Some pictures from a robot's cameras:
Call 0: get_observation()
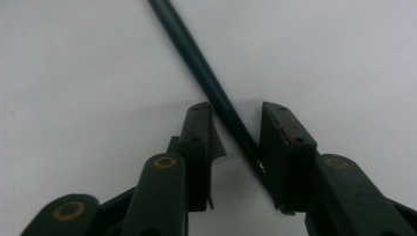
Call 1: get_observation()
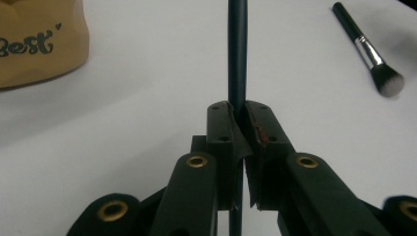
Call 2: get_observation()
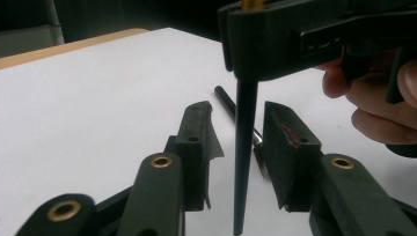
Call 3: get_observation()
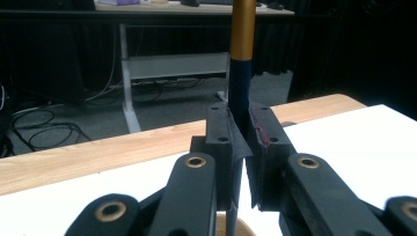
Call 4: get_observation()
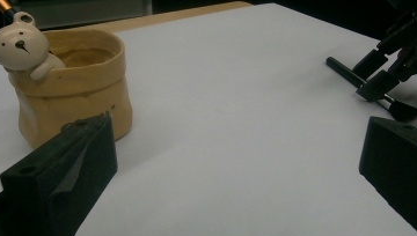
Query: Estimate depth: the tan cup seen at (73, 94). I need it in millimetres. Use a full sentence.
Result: The range from the camera to the tan cup seen at (73, 94) is 165 millimetres.
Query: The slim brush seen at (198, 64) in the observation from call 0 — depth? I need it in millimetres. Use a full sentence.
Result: The slim brush seen at (198, 64) in the observation from call 0 sits 97 millimetres from the camera.
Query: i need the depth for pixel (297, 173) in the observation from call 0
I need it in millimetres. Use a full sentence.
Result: From where the picture was taken, pixel (297, 173) in the observation from call 0 is about 69 millimetres away.
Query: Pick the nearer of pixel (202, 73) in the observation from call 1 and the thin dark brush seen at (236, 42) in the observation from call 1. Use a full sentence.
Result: Between pixel (202, 73) in the observation from call 1 and the thin dark brush seen at (236, 42) in the observation from call 1, the lens is nearest to the thin dark brush seen at (236, 42) in the observation from call 1.
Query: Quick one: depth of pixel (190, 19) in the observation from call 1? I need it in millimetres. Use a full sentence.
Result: Measured from the camera, pixel (190, 19) in the observation from call 1 is 228 millimetres away.
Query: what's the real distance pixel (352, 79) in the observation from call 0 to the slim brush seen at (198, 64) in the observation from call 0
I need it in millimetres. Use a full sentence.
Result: From pixel (352, 79) in the observation from call 0 to the slim brush seen at (198, 64) in the observation from call 0 it is 63 millimetres.
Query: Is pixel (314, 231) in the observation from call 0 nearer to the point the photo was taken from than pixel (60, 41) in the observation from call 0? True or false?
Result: true
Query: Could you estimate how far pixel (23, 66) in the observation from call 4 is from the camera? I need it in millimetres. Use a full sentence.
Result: Pixel (23, 66) in the observation from call 4 sits 141 millimetres from the camera.
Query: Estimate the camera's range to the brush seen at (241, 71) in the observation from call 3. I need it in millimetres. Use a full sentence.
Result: The brush seen at (241, 71) in the observation from call 3 lies at roughly 97 millimetres from the camera.
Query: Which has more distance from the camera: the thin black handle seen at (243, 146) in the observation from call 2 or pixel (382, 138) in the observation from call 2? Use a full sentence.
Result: Comparing how far pixel (382, 138) in the observation from call 2 and the thin black handle seen at (243, 146) in the observation from call 2 are from the camera, the farther is pixel (382, 138) in the observation from call 2.
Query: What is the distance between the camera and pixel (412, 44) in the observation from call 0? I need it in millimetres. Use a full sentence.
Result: The camera is separated from pixel (412, 44) in the observation from call 0 by 99 millimetres.
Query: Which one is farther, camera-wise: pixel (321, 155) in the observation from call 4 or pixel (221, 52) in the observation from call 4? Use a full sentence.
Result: Of pixel (321, 155) in the observation from call 4 and pixel (221, 52) in the observation from call 4, the more remote from the camera is pixel (221, 52) in the observation from call 4.
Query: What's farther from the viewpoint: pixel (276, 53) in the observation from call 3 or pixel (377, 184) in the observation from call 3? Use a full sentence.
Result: Between pixel (276, 53) in the observation from call 3 and pixel (377, 184) in the observation from call 3, the more distant from the lens is pixel (276, 53) in the observation from call 3.
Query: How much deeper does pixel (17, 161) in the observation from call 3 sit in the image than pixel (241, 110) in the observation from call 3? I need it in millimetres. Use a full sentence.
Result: Taking pixel (241, 110) in the observation from call 3 as the reference, pixel (17, 161) in the observation from call 3 is farther away by 247 millimetres.
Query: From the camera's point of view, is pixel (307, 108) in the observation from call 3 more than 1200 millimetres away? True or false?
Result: false
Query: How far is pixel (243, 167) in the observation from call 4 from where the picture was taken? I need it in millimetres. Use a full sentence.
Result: Pixel (243, 167) in the observation from call 4 appears at a camera distance of 206 millimetres.
